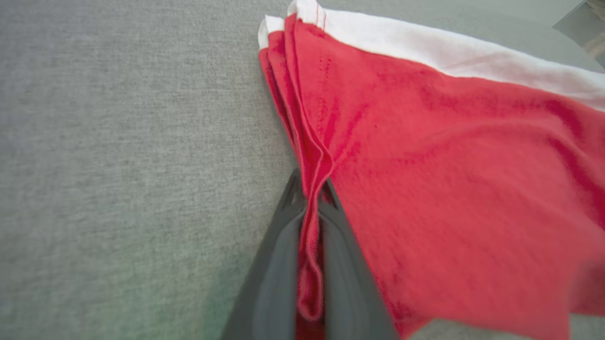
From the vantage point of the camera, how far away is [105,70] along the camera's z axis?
0.099 metres

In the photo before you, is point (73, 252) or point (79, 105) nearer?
point (73, 252)

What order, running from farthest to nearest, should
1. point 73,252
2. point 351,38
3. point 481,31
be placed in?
point 481,31 → point 351,38 → point 73,252

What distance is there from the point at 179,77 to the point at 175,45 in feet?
0.073

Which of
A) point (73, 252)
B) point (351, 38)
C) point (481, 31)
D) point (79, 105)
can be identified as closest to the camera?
point (73, 252)

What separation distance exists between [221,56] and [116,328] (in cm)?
11.7

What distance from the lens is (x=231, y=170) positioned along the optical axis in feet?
0.302

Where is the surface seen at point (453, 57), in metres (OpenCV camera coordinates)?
(0.101, -0.071, 0.151)

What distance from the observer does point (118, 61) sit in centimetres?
10.3

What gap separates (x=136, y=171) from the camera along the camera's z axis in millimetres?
84

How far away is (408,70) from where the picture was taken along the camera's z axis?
13.4 centimetres

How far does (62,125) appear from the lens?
3.35 inches

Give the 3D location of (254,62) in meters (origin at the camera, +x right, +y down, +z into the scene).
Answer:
(-0.025, -0.053, 0.120)

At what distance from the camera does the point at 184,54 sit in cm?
11.2

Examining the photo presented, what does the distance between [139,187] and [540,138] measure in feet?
0.712

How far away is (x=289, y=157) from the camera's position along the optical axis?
0.099 m

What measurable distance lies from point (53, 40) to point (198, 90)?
0.244 ft

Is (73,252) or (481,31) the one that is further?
(481,31)

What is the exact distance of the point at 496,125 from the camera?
13.3 cm

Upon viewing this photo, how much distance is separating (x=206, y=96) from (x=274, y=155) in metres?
0.042

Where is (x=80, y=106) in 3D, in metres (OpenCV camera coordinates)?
(-0.090, -0.023, 0.090)

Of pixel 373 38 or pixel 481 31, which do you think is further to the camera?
pixel 481 31

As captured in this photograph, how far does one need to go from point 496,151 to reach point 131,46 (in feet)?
0.659
